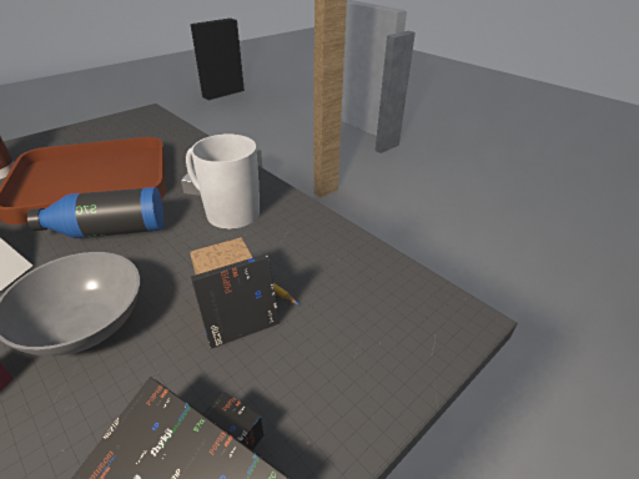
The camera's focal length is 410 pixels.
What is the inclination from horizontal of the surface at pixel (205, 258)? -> 0 deg
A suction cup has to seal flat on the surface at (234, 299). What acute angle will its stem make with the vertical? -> 78 deg
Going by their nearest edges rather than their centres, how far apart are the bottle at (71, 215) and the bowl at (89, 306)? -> 75 mm
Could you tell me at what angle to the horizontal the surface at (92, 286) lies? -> 42 deg
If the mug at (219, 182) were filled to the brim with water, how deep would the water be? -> 102 mm
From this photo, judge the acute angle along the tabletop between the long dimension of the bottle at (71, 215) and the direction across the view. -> 11 deg
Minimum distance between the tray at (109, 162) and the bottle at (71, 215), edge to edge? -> 18 mm
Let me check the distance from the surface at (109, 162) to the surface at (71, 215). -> 232 mm
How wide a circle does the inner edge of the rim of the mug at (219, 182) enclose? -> 82 mm
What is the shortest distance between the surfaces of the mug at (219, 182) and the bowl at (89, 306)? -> 141 mm
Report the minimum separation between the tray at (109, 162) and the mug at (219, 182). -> 55 mm
